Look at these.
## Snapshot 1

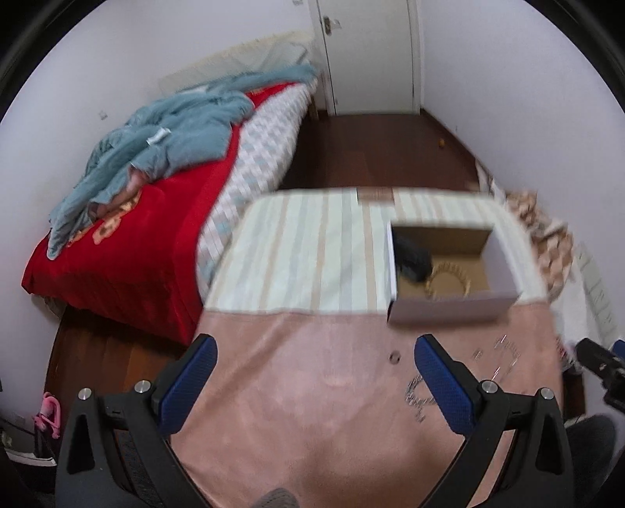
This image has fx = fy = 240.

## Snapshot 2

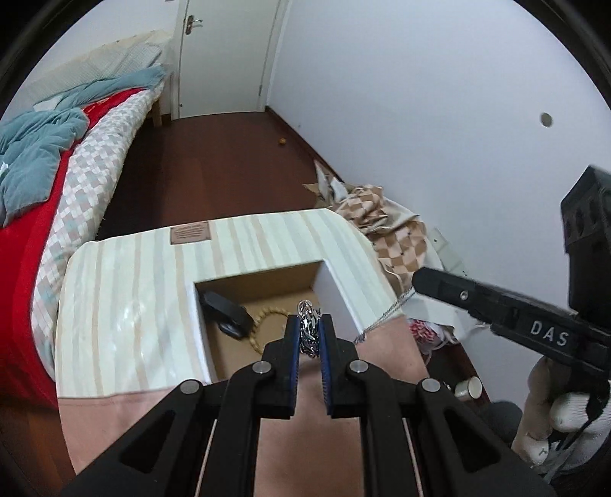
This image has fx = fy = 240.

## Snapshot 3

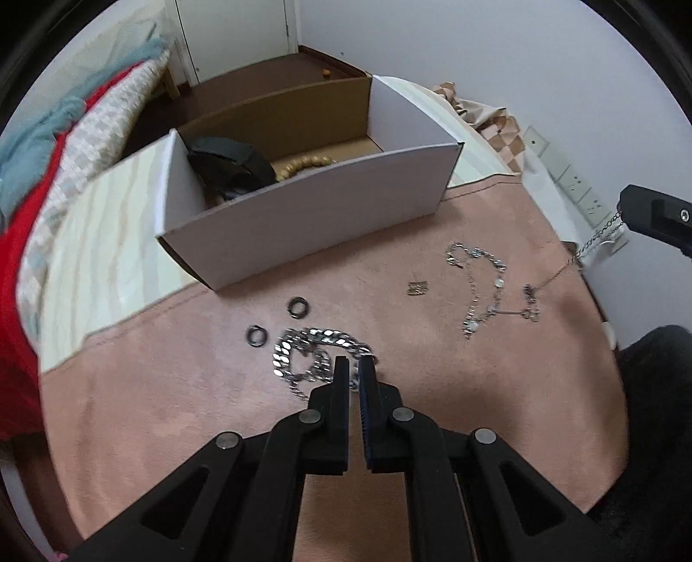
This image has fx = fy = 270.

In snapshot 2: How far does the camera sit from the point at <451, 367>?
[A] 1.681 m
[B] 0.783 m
[B]
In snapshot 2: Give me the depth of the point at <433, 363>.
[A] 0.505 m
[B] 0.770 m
[B]
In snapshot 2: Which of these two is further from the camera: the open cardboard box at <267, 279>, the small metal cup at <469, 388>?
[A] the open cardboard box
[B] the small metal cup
[B]
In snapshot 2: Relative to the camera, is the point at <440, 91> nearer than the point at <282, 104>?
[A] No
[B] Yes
[B]
